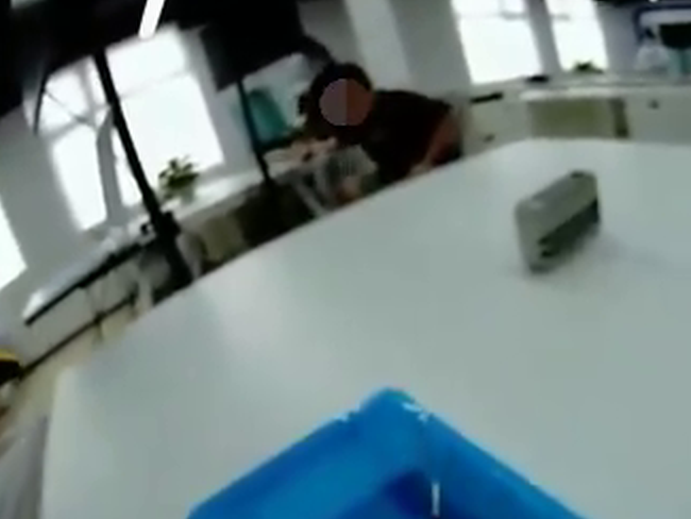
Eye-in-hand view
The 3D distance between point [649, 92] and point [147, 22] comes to 149 inches.
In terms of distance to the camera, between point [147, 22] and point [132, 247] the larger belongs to point [147, 22].
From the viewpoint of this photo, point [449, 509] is 7 inches away.
